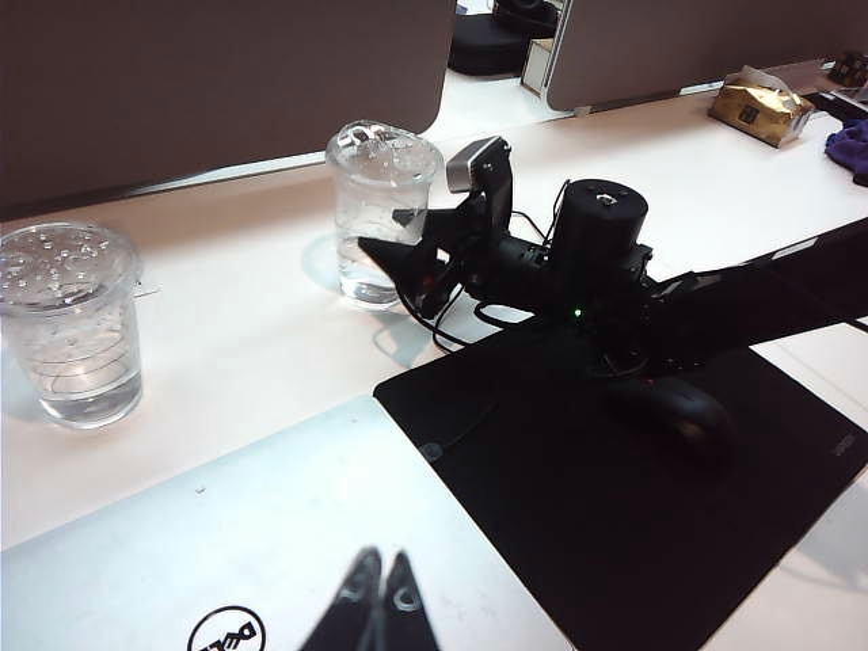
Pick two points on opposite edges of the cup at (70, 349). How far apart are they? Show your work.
Real span ≈ 14.1 cm
Edges: (69, 222), (72, 426)
Apparent span = sqrt((72 - 69)^2 + (426 - 222)^2) = 204 px
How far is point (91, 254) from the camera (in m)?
0.393
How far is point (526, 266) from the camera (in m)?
0.496
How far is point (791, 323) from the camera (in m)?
0.383
